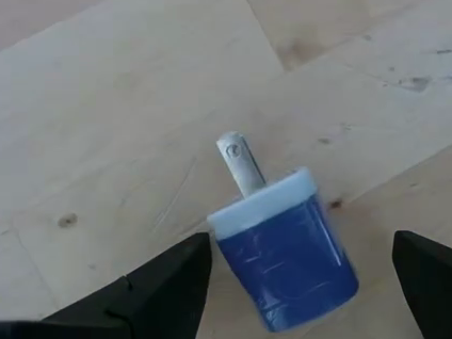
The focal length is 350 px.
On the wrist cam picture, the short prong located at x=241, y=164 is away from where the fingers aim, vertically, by 2.5 centimeters up.
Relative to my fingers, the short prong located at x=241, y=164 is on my left.
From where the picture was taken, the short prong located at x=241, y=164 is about 10.2 centimeters away.
